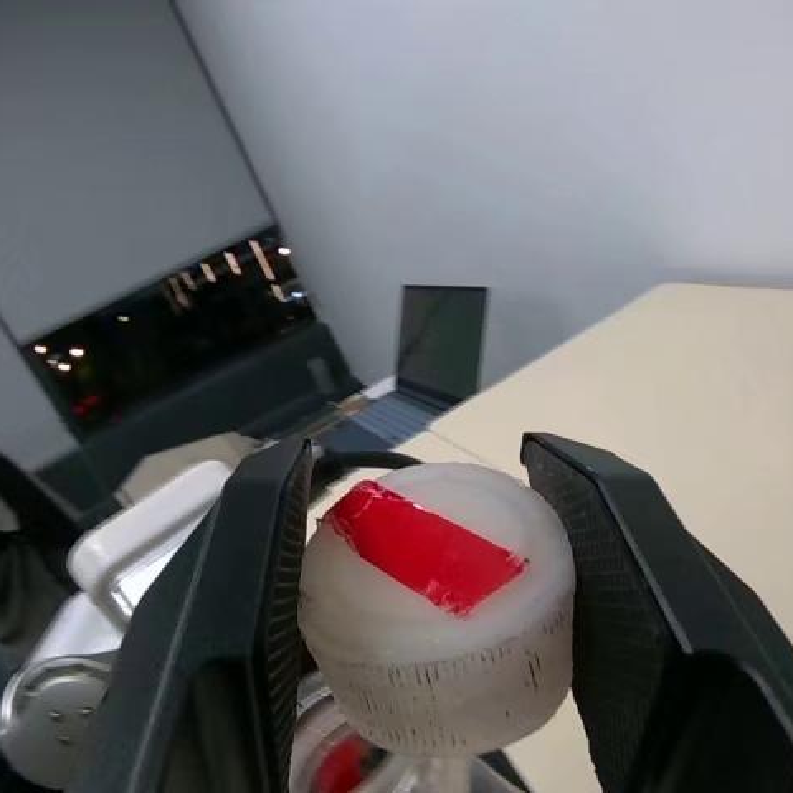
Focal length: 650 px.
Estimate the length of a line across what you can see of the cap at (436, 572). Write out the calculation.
Physical span ≈ 3.7 cm
Opposite edges: (436, 465), (436, 754)
Apparent span = 754 − 465 = 289 px
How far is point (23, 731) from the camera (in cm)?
26.0
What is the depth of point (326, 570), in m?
0.08
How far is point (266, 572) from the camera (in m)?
0.06
